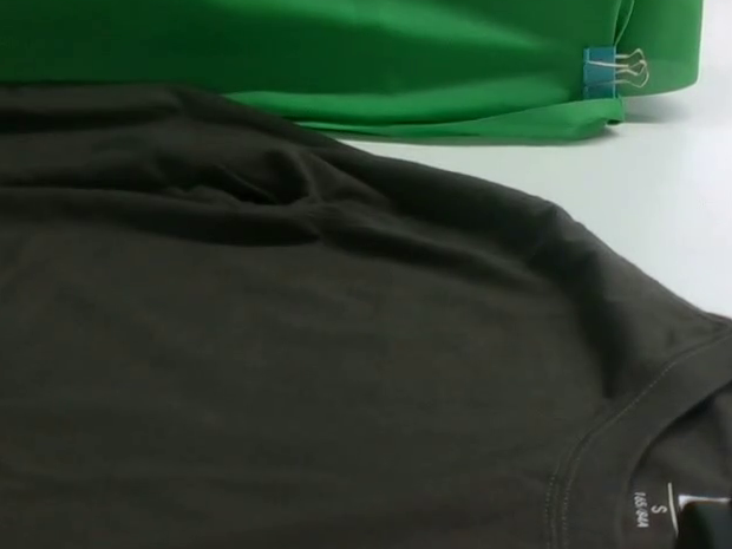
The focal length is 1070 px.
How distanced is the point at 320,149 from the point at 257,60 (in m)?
0.11

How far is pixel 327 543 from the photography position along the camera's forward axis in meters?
0.35

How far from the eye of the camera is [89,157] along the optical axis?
579 millimetres

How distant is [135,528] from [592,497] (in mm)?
155

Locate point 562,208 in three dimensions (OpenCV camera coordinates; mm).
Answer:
(105, -36, 568)

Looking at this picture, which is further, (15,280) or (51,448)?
(15,280)

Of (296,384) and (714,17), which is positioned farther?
(714,17)

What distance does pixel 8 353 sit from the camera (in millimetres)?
451

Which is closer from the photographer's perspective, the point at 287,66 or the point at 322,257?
the point at 322,257

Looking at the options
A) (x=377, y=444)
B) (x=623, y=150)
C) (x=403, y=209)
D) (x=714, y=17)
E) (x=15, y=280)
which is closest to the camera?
(x=377, y=444)

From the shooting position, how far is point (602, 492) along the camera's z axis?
369 millimetres

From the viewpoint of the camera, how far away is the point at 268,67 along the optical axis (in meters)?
0.67

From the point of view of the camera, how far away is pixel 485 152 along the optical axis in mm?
634

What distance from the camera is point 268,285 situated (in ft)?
1.63

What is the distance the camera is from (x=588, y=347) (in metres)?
0.45

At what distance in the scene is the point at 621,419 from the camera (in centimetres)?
40.3

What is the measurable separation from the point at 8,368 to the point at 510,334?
8.16 inches

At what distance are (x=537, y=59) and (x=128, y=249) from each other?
28.1 centimetres

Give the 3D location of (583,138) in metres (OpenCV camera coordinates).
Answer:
(0.134, -0.084, 0.653)

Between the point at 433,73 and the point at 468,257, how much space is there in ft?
0.63

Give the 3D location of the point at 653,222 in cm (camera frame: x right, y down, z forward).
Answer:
(15.1, -2.7, 55.4)

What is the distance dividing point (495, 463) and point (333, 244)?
0.18 metres

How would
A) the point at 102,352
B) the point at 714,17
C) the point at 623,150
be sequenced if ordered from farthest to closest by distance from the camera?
the point at 714,17 → the point at 623,150 → the point at 102,352
